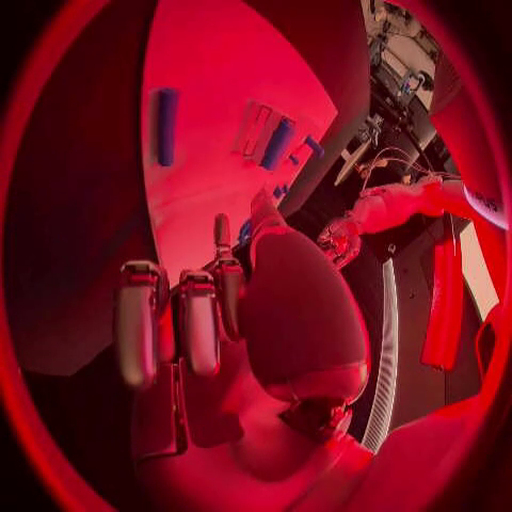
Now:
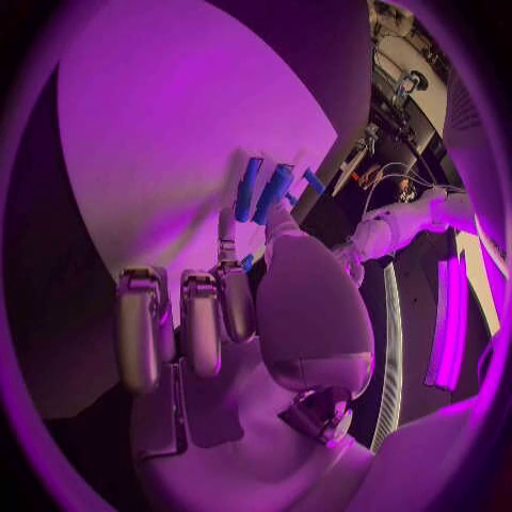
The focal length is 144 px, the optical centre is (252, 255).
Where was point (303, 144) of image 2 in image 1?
[305, 111]
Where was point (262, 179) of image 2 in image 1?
[271, 128]
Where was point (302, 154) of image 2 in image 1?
[304, 120]
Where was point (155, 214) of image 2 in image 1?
[188, 133]
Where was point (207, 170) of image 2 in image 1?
[230, 109]
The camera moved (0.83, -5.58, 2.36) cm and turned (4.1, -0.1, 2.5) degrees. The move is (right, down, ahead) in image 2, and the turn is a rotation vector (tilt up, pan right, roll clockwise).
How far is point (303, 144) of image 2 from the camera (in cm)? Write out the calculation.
In image 1: (305, 111)
Lens distortion: too large to triangulate
Estimated depth ~ 17.2 cm
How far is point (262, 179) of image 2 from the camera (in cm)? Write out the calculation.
In image 1: (271, 128)
Lens distortion: too large to triangulate
Estimated depth ~ 13.7 cm
